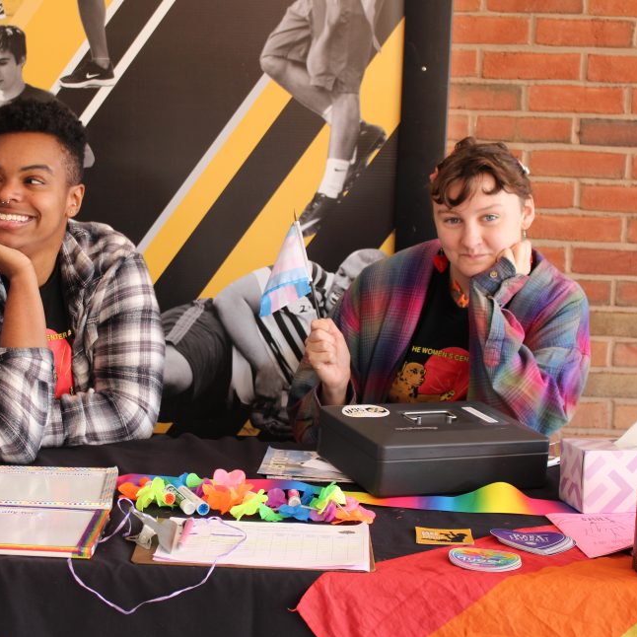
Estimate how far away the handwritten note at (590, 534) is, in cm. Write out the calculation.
Opposite edges: (546, 517), (635, 516)
Real size across the view ≈ 13.9 cm
Size in the image = √((635 − 546)² + (517 − 516)²) = 89 px
Focal length ≈ 910 px
Distance = focal length × real size / size in the image = 910 × 13.9 / 89 = 142.1 cm
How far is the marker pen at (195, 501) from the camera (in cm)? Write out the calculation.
Opposite edges: (177, 488), (207, 514)
Real size across the view ≈ 6.5 cm
Size in the image = √((207 − 177)² + (514 − 488)²) = 40 px
Distance = focal length × real size / size in the image = 910 × 6.5 / 40 = 147.9 cm
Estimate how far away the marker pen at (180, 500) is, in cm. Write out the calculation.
Opposite edges: (167, 487), (196, 509)
Real size across the view ≈ 5.8 cm
Size in the image = √((196 − 167)² + (509 − 487)²) = 36 px
Distance = focal length × real size / size in the image = 910 × 5.8 / 36 = 146.6 cm
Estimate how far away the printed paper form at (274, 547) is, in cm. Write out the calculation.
Opposite edges: (157, 547), (371, 555)
Real size across the view ≈ 31.8 cm
Size in the image = √((371 − 157)² + (555 − 547)²) = 214 px
Distance = focal length × real size / size in the image = 910 × 31.8 / 214 = 135.2 cm
